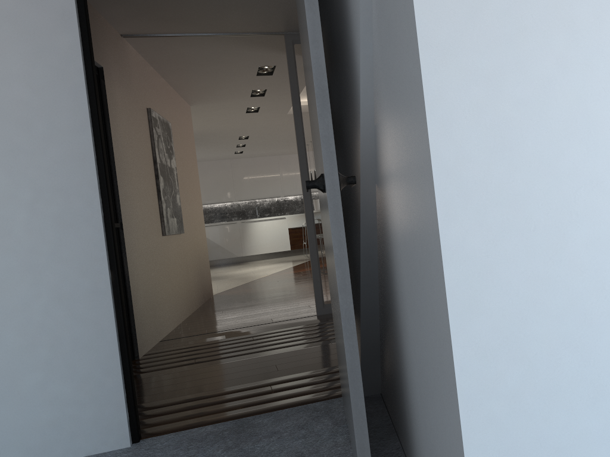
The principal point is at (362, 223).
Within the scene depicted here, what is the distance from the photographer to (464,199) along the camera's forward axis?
97cm

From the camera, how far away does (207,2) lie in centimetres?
380

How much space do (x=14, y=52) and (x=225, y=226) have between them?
10357 mm

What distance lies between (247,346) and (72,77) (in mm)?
2234

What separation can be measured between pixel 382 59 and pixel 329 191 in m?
0.40

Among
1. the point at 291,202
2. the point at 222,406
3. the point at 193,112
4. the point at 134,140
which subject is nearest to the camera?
the point at 222,406

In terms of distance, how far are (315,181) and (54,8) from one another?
143 centimetres

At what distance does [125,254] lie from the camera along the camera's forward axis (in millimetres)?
3737

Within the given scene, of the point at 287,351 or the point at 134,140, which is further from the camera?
the point at 134,140

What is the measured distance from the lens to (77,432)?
2.13 meters

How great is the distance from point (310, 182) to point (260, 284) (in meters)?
6.21

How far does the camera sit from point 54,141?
2.12 metres

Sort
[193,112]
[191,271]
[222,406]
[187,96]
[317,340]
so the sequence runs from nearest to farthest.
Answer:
[222,406] < [317,340] < [191,271] < [187,96] < [193,112]

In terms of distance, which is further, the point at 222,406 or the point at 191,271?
the point at 191,271

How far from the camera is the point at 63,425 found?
6.94 ft

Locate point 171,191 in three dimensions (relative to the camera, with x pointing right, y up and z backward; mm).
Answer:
(-1885, 311, -5179)

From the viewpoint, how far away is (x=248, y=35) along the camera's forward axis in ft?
14.8

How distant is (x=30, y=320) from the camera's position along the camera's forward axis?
209 cm

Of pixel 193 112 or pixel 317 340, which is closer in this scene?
pixel 317 340

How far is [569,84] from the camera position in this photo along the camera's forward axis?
3.26 ft

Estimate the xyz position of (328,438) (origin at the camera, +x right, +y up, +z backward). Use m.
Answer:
(-0.13, -0.84, -2.04)

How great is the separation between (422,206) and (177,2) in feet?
11.1

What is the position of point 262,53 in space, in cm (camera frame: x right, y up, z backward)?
(-97, 164, -508)
